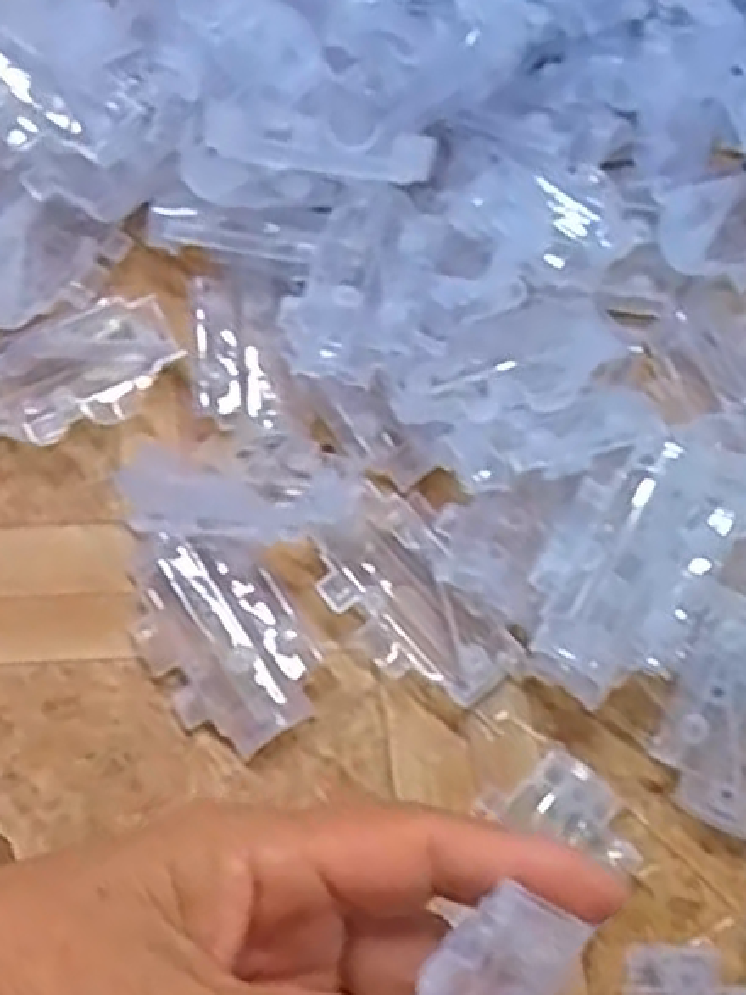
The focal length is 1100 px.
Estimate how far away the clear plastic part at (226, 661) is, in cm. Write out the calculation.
Edge pixels: (140, 536), (267, 744)
Real size ≈ 6.9 cm
Size in pixels = √((267 − 140)² + (744 − 536)²) = 244 px
Distance = focal length × real size / size in pixels = 1100 × 6.9 / 244 = 31.1 cm
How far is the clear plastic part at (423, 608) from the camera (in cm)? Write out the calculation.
Edge pixels: (332, 525), (477, 703)
Real size ≈ 6.7 cm
Size in pixels = √((477 − 332)² + (703 − 525)²) = 230 px
Distance = focal length × real size / size in pixels = 1100 × 6.7 / 230 = 32.0 cm
